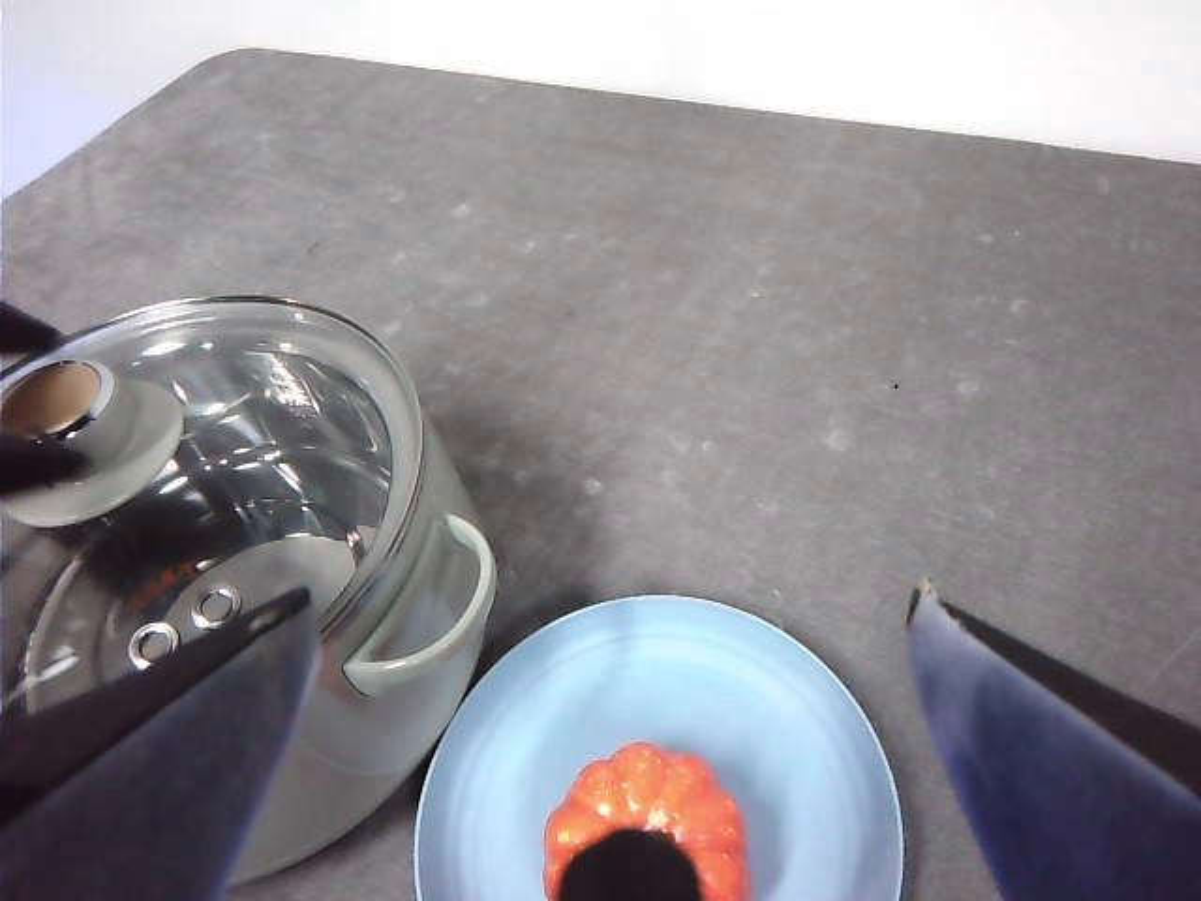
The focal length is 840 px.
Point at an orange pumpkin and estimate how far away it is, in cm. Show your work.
Location: (652, 789)
Opposite edges: (548, 821), (742, 821)
Span in pixels = 742 - 548 = 194 px
True span ≈ 7.4 cm
Depth = focal length × true span / span in pixels = 840 × 7.4 / 194 = 32.0 cm
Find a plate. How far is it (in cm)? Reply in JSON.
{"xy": [685, 674], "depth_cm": 41.0}
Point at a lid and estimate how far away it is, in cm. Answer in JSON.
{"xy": [244, 427], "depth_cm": 43.8}
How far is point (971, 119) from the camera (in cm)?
67.6
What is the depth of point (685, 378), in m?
0.542
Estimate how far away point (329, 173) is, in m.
0.744
